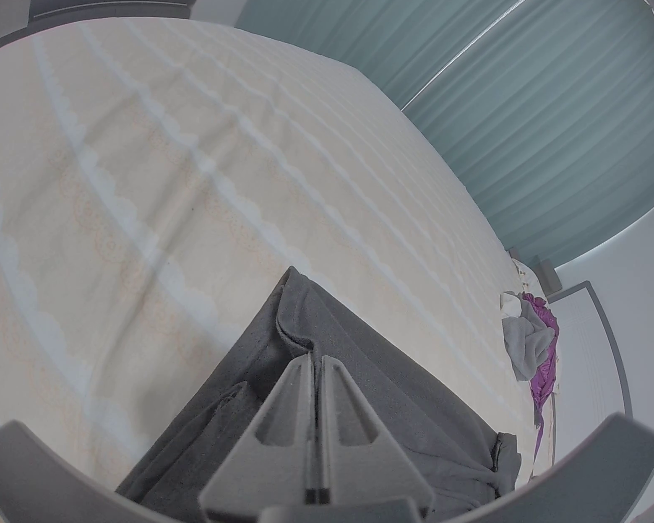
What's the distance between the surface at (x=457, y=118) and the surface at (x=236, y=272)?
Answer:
The distance is about 158.0 cm.
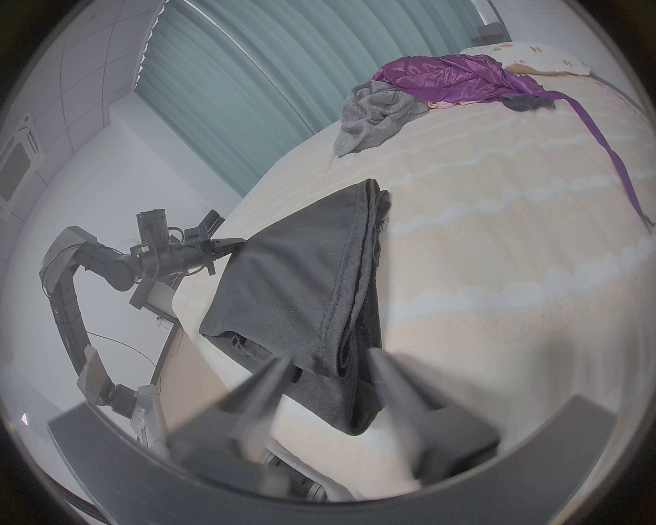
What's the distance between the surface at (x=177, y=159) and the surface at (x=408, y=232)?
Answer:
The distance is about 297.9 cm.
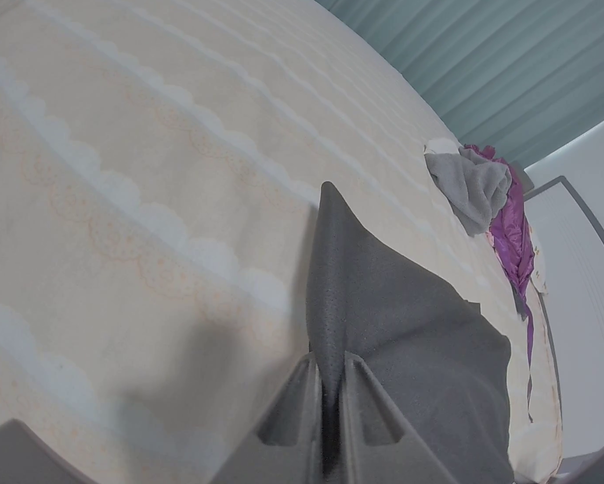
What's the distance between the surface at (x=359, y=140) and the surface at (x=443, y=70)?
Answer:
The distance is about 140.9 cm.
